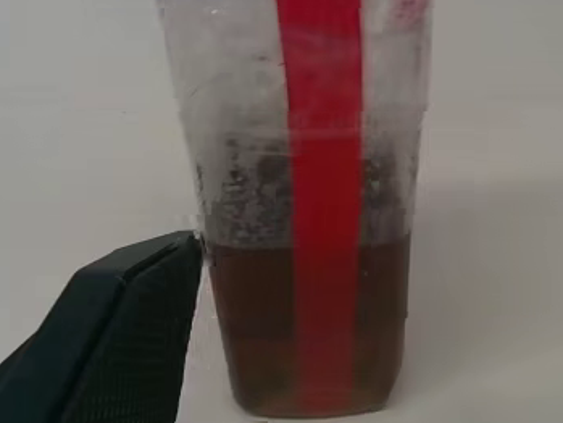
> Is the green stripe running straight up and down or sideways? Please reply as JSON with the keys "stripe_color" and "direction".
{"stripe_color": "red, not green", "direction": "up and down"}
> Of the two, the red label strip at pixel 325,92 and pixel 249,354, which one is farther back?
Of the red label strip at pixel 325,92 and pixel 249,354, the one farther from the camera is pixel 249,354.
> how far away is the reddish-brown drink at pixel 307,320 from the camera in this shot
In camera coordinates, the reddish-brown drink at pixel 307,320 has a depth of 0.135 m.
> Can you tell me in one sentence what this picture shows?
A clear container with a red vertical stripe, partly filled with dark brown liquid, stands against a pale background, with a black gripper finger at the lower left.
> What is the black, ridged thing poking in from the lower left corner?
It looks like a finger of the gripper.
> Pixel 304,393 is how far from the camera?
From the viewpoint of this photo, pixel 304,393 is 0.149 m away.
